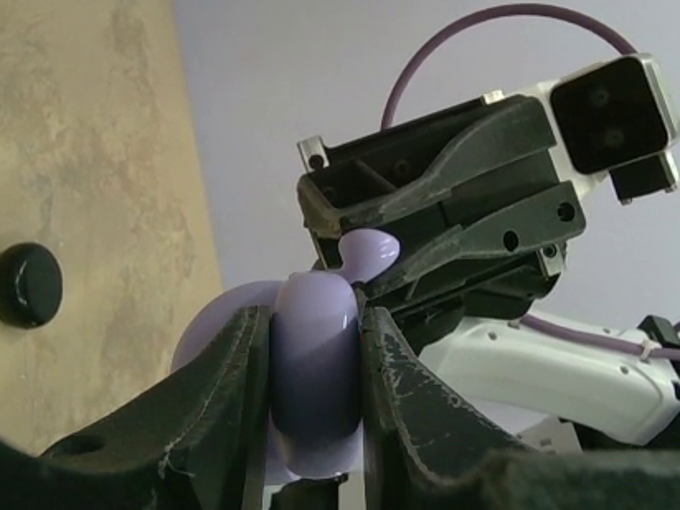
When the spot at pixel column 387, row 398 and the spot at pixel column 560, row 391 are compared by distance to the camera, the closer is the spot at pixel column 387, row 398.
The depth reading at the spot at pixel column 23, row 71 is 406 millimeters.
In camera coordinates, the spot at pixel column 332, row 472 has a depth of 143 millimeters.
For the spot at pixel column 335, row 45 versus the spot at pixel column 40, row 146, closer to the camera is the spot at pixel column 40, row 146.
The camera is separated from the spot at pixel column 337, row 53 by 746 millimeters.
